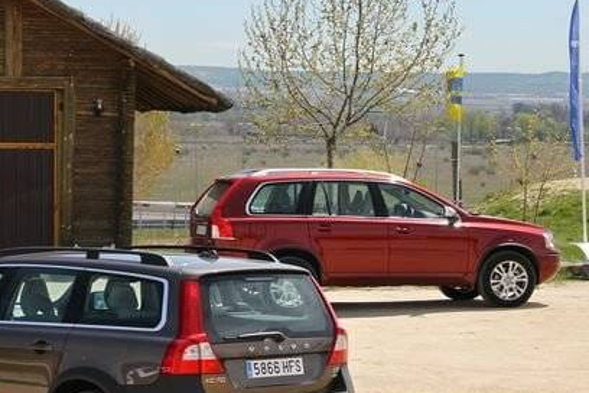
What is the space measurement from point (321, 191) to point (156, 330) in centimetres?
1199

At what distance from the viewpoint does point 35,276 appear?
460 inches

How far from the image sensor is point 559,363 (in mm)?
18006

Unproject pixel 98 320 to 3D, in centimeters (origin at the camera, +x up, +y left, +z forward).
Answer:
(-80, 126, 1112)

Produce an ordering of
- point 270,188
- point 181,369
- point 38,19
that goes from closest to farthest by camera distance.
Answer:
1. point 181,369
2. point 270,188
3. point 38,19

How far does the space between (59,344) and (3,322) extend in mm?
704

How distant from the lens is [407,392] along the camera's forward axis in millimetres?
15879

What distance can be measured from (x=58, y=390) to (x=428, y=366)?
7130 mm

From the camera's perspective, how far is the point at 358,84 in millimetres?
38803

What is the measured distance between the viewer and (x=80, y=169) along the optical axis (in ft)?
94.8

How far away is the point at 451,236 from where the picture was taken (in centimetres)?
2296

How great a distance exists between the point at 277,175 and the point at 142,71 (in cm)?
736

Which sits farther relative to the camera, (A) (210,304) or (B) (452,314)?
(B) (452,314)

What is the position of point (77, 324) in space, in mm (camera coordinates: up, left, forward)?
(-831, 1413, 11182)

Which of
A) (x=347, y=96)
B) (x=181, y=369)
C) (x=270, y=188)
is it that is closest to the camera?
(x=181, y=369)

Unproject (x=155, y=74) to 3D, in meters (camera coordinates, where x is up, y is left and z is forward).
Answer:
(2.05, 2.34, 29.00)

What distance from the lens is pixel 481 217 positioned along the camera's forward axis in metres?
23.4

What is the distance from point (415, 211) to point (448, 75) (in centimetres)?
1256

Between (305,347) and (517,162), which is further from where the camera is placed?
(517,162)

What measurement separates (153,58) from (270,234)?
7.15 m

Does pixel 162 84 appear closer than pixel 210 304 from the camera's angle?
No

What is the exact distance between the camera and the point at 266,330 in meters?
11.0

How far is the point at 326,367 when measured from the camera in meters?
11.3
